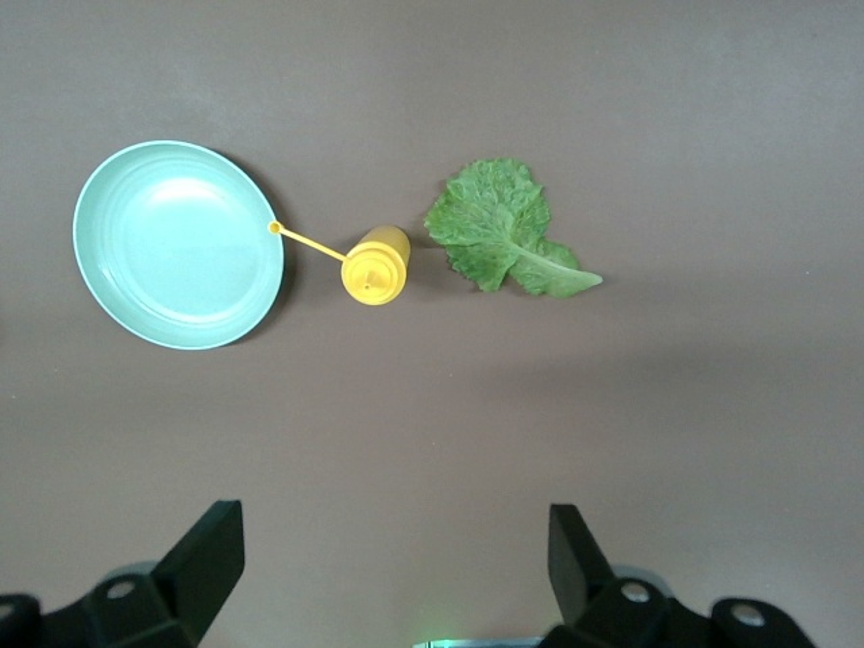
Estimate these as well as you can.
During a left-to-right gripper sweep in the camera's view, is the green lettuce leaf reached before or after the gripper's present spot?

After

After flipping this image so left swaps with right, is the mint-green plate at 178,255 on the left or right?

Right

